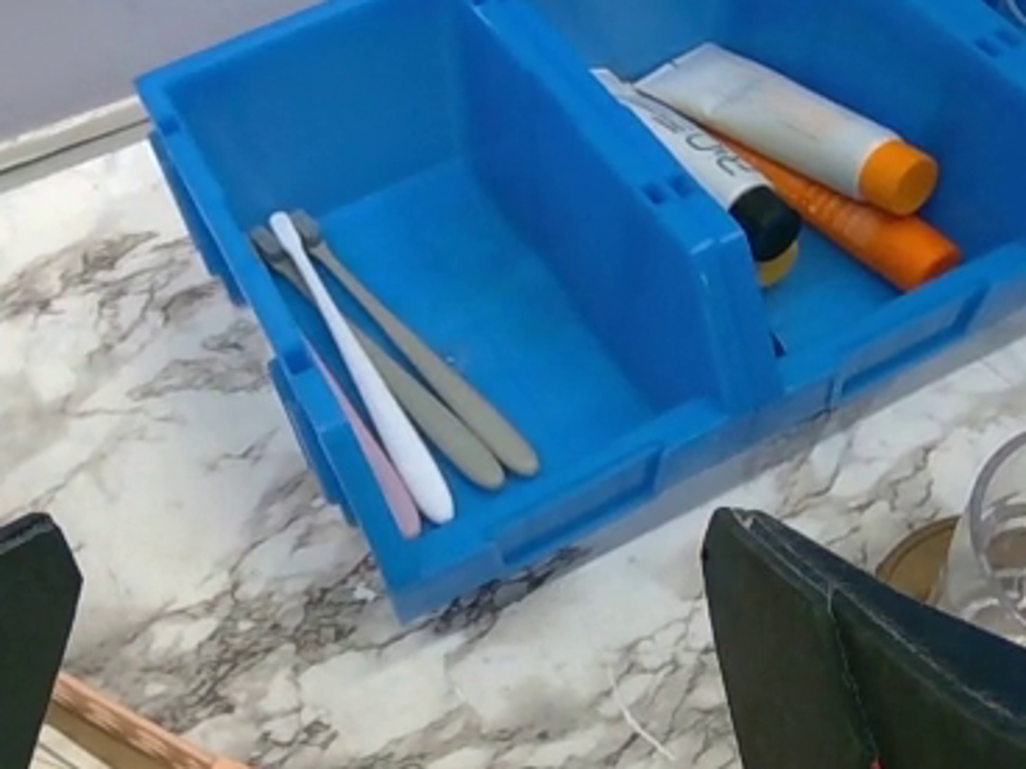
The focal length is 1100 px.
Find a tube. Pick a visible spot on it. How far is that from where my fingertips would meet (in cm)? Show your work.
Where the fingertips would meet: pixel (386, 535), depth ≈ 14.9 cm
Tube: pixel (723, 90), depth ≈ 54.0 cm
Forward = object depth − fingertip depth = 54.0 − 14.9 = 39.1 cm
Right of the fingertips ≈ 14.8 cm
Down from the fingertips ≈ -17.1 cm
Distance = √(forward² + right² + down²) = √(39.1² + 14.8² + (-17.1)²) = 45.2 cm
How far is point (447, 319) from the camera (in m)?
0.51
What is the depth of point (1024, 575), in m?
0.38
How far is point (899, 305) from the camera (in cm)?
42.7
